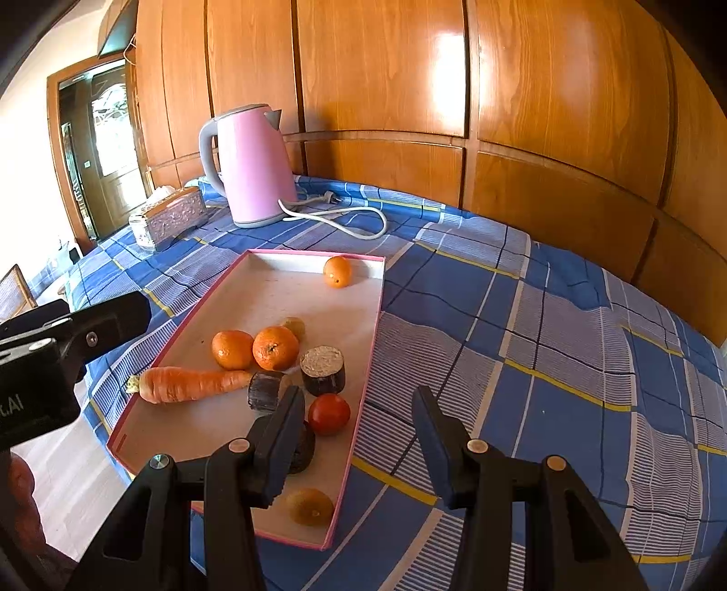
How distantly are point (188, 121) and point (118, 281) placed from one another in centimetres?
71.3

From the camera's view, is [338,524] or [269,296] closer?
[338,524]

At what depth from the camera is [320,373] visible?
0.666 feet

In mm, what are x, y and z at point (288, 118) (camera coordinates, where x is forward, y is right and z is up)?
(538, -167, 478)

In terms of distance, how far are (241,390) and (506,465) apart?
0.690 ft

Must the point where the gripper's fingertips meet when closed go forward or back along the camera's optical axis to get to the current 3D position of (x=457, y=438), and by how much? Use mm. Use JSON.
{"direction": "back", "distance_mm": 50}

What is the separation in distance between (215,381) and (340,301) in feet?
0.52

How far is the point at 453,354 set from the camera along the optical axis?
0.25 meters

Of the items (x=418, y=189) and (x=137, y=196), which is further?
(x=137, y=196)

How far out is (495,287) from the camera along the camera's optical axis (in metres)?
0.33

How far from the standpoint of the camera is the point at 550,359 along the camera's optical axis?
0.786 ft

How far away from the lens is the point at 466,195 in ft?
1.53

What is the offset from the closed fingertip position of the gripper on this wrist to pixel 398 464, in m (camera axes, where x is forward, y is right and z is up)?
(0.044, 0.027, -0.066)

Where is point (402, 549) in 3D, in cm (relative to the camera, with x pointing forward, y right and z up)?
(12.6, 2.8, -14.3)

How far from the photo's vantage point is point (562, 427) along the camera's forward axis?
181mm

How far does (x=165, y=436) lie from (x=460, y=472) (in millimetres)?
227

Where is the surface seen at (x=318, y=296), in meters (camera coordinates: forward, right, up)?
(0.315, -0.044, 0.023)

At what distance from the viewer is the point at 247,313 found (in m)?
0.30

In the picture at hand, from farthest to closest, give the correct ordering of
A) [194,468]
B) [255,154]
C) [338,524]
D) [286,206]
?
[286,206], [255,154], [338,524], [194,468]

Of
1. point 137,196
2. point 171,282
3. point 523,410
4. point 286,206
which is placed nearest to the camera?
point 523,410

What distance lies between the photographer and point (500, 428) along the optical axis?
190 mm

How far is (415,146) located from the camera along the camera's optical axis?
0.45 metres

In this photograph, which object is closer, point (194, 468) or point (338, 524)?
point (194, 468)

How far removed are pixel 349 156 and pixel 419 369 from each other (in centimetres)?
49.1

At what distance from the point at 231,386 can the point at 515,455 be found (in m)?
0.23

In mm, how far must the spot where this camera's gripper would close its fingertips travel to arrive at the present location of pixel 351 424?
79

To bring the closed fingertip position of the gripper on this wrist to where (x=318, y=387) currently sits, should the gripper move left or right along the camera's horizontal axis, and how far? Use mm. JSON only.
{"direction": "left", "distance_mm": 31}
